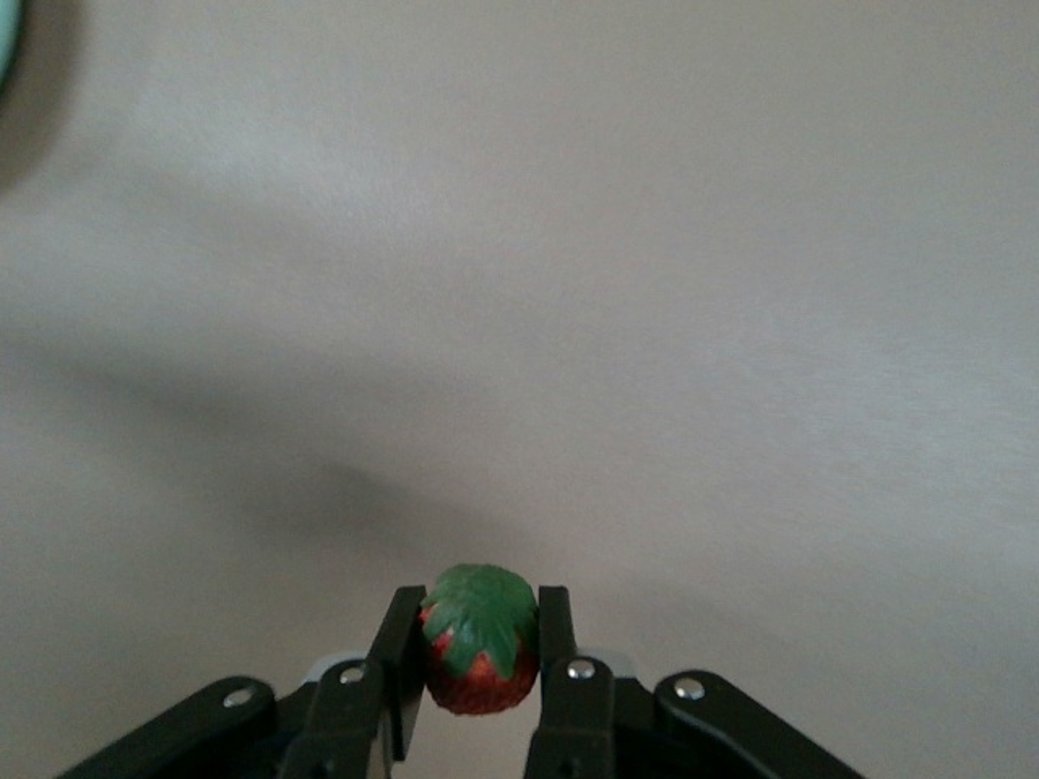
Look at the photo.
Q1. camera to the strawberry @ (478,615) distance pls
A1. From where the picture was taken, the strawberry @ (478,615) is about 135 mm away.

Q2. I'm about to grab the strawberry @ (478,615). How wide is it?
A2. To fit around the strawberry @ (478,615), the fingers should spread 24 mm.

